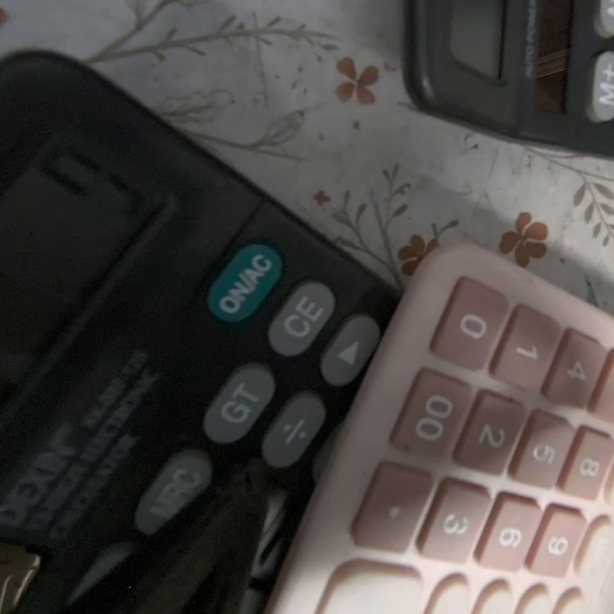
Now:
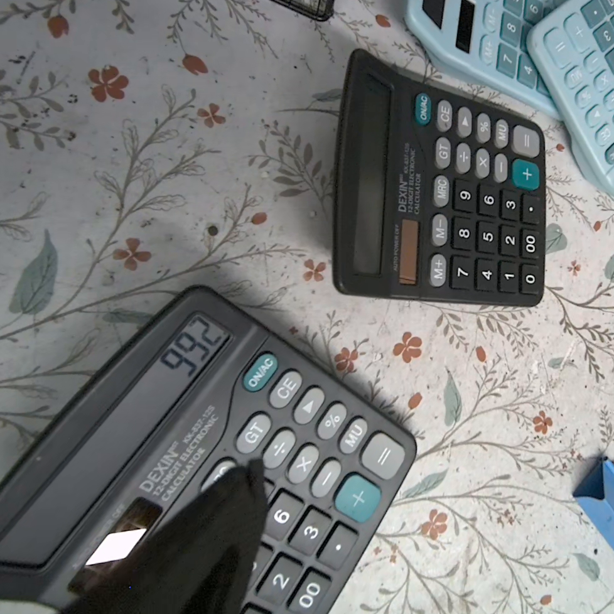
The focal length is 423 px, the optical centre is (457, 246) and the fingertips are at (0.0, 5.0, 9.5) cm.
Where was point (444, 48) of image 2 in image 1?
out of view
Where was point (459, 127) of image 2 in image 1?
out of view
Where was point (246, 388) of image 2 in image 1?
[216, 317]
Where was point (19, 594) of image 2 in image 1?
out of view
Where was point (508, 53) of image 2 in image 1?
out of view
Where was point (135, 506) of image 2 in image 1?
out of view
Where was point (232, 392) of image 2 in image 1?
[186, 322]
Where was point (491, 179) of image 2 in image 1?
out of view
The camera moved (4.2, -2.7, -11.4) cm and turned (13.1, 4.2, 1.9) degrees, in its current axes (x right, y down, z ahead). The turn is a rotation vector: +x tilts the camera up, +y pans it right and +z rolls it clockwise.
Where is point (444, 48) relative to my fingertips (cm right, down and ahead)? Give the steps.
In image 1: out of view, so can't triangulate
Depth by eye: about 25.0 cm
Right of the camera: about -0.8 cm
Down from the camera: about -11.0 cm
From the fingertips = (right, down, depth) - fingertips = (-0.8, -11.0, 25.0) - (0.0, 5.0, 9.5) = (-0.8, -16.0, 15.5) cm
If I closed now, would that point be between the fingertips? no
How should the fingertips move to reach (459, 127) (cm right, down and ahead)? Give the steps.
In image 1: out of view, so can't triangulate
Depth by eye: about 25.5 cm
Right of the camera: about 0.1 cm
Down from the camera: about -6.8 cm
From the fingertips = (right, down, depth) - fingertips = (0.1, -6.8, 25.5) - (0.0, 5.0, 9.5) = (0.1, -11.8, 16.0) cm
If I closed now, would that point be between the fingertips? no
